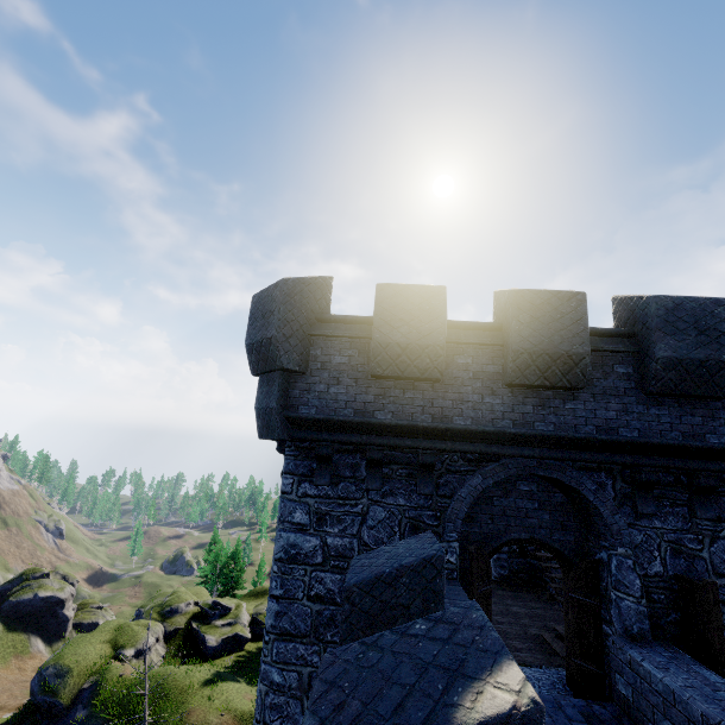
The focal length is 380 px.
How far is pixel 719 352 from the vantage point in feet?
22.3

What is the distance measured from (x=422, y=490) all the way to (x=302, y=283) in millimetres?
4727

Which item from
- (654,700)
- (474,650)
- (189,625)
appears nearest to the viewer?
(474,650)

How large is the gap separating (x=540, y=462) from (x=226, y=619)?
32.4 meters

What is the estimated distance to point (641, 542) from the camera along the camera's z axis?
6.99 m

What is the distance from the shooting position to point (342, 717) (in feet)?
7.10

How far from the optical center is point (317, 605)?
700 cm

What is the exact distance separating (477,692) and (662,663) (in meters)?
6.15

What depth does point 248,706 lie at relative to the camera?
19.1 m

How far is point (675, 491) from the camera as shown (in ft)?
23.5

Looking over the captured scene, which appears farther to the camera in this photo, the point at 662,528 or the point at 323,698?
the point at 662,528

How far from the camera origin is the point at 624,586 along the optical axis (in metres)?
6.71

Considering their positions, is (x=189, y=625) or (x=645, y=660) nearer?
(x=645, y=660)

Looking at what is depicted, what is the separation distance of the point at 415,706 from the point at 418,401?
17.9 ft

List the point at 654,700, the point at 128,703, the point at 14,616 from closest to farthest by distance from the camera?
the point at 654,700 < the point at 128,703 < the point at 14,616

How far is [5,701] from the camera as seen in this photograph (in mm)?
23822

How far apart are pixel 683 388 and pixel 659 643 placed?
14.4 ft

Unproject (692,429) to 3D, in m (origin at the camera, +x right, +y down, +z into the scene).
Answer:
(5.96, 1.23, 6.97)

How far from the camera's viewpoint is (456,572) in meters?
6.88

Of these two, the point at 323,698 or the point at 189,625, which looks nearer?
the point at 323,698

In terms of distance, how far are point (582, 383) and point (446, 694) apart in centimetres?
621

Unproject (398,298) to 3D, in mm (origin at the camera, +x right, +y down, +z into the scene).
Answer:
(685, -1207, 7319)

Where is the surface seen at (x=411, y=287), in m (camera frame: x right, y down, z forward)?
(0.94, -1.44, 7.36)
